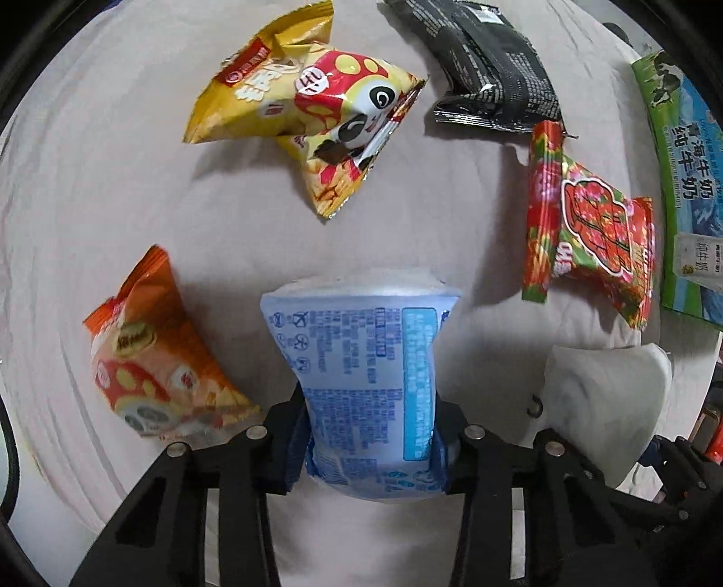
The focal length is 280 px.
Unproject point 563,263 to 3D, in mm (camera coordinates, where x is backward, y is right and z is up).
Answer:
(-89, 79, 17)

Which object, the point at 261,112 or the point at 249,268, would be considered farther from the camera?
the point at 249,268

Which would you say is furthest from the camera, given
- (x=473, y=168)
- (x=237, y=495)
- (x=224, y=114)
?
(x=473, y=168)

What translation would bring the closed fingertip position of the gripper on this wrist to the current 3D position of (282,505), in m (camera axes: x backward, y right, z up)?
(-0.006, -0.050, -0.090)

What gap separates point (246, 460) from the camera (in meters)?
0.063

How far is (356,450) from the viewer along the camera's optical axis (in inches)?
3.13

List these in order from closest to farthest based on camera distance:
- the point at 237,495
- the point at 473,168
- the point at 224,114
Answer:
the point at 237,495
the point at 224,114
the point at 473,168

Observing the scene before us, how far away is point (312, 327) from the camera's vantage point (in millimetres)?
75

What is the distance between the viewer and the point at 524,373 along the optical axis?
0.412 feet

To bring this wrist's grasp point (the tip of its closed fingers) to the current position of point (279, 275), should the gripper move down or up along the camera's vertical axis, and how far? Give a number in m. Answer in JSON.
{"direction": "up", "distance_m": 0.048}

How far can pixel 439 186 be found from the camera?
11.0 centimetres

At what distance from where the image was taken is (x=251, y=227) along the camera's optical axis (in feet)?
0.366

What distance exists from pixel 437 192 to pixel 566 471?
0.115 metres

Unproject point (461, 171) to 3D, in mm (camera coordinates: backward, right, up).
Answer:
(-109, 44, 61)

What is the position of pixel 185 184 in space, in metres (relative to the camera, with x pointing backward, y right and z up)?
(-0.106, -0.087, 0.060)

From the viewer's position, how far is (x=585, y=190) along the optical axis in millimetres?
85

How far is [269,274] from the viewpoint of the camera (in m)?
0.115

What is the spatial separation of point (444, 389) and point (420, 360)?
0.061 metres

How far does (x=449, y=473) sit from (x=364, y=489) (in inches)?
1.36

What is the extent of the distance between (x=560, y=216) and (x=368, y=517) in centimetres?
19.2

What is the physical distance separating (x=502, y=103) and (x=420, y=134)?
47mm

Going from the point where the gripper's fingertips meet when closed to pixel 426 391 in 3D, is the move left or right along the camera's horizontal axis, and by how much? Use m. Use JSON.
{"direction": "right", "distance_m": 0.018}

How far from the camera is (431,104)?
103 mm

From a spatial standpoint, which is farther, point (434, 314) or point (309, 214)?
point (309, 214)

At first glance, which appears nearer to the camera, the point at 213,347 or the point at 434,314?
the point at 434,314

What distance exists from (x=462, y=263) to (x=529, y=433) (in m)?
0.111

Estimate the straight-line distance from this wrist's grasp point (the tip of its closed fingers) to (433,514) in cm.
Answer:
11.2
